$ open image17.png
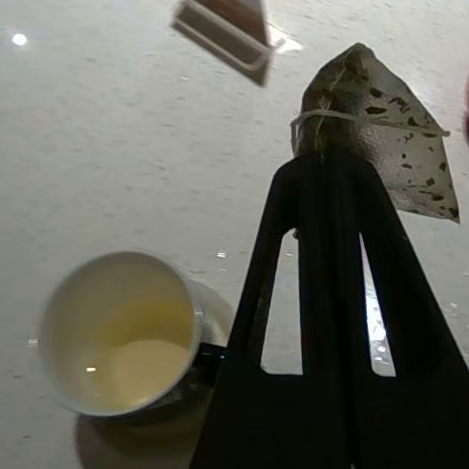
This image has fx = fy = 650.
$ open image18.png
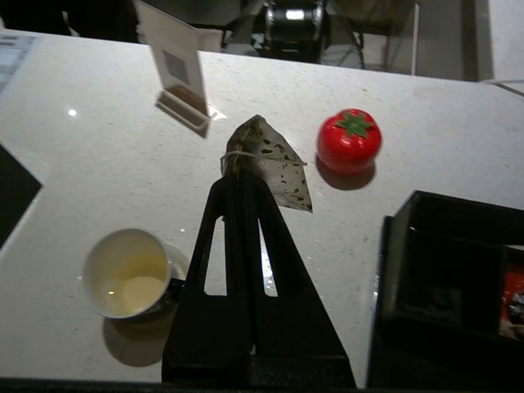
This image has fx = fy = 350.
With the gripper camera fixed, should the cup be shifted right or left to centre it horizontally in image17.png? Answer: right
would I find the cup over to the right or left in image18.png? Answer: left
